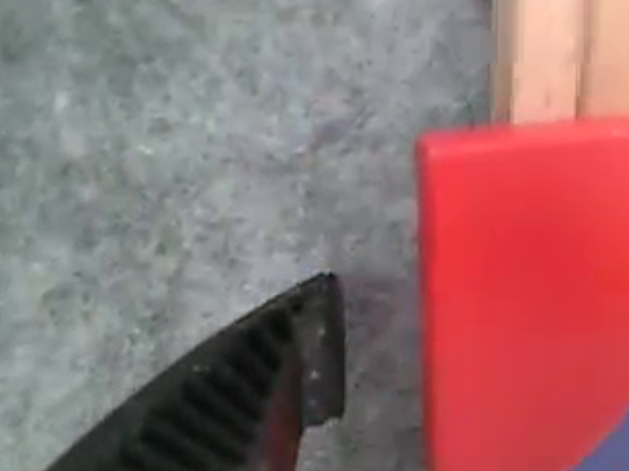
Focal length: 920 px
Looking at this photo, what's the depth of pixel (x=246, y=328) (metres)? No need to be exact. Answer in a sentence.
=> The distance from the camera to pixel (x=246, y=328) is 0.12 metres.
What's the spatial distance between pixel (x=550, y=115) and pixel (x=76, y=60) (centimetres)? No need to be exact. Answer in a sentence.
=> The actual distance between pixel (x=550, y=115) and pixel (x=76, y=60) is close to 6 centimetres.
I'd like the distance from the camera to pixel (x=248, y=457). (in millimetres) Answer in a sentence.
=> In this image, the depth of pixel (x=248, y=457) is roughly 99 millimetres.
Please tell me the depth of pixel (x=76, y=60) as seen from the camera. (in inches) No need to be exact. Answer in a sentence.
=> In camera coordinates, pixel (x=76, y=60) has a depth of 5 inches.
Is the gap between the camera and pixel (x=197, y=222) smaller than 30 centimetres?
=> yes
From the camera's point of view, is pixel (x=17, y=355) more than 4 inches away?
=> yes
